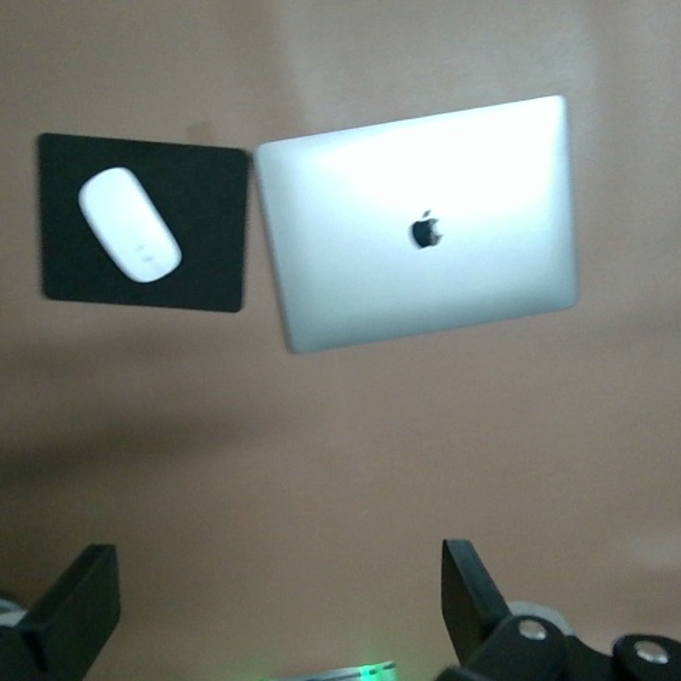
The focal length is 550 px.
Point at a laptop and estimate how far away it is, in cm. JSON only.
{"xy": [419, 226], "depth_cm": 55.0}
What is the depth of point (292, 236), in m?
0.55
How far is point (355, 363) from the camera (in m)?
0.58
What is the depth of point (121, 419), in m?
0.59
